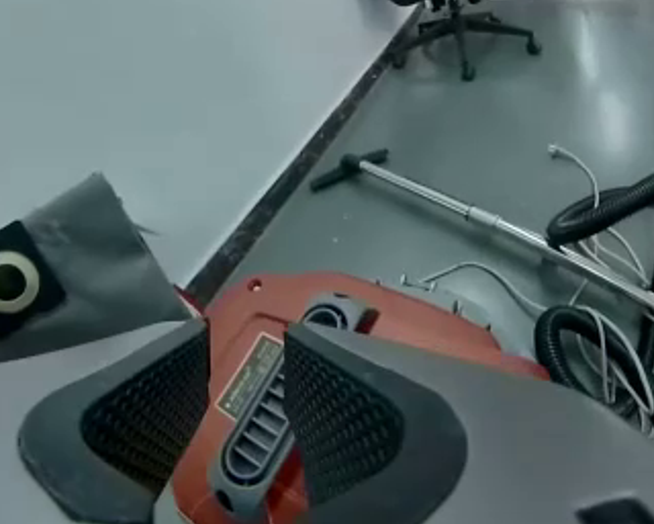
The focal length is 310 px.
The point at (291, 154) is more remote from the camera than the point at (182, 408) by 31.9 in.
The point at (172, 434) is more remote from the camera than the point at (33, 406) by 1.8 in.
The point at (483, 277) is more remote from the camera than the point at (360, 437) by 22.4 in.
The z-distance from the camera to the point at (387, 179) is 31.6 in.
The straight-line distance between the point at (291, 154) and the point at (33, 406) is 36.9 in.
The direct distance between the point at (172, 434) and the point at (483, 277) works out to 26.7 in.
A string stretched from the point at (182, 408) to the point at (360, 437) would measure 2.3 in.
